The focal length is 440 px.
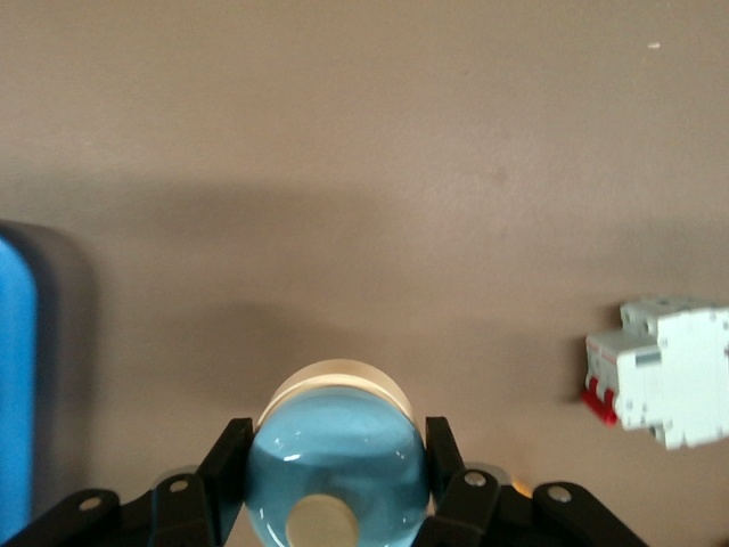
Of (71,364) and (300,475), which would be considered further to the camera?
(71,364)

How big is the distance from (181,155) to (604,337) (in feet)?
0.875

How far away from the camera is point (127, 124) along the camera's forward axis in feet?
0.799

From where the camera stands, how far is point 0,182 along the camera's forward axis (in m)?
0.248

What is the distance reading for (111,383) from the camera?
27.0cm

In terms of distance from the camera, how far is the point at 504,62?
24.0 cm

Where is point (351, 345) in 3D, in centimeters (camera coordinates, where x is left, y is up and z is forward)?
(0.9, -4.3, 26.7)

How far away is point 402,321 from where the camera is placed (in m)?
0.264

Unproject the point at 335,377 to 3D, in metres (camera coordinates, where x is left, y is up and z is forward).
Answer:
(0.010, -0.034, 0.145)

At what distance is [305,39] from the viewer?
0.777ft

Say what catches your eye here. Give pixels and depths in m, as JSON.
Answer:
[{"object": "pale blue domed bell", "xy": [337, 466], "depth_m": 0.121}, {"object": "blue tray", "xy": [14, 377], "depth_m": 0.236}, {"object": "brown table", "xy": [365, 147], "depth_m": 0.247}, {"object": "white circuit breaker", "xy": [664, 370], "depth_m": 0.237}]

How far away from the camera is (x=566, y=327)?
267mm

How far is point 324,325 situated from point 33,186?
183mm

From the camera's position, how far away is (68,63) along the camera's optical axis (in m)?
0.237

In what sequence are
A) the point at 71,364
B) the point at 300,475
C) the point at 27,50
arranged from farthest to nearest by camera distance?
1. the point at 71,364
2. the point at 27,50
3. the point at 300,475

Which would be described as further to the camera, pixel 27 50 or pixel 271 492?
pixel 27 50

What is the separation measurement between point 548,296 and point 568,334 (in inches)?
1.09

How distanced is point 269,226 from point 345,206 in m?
0.045
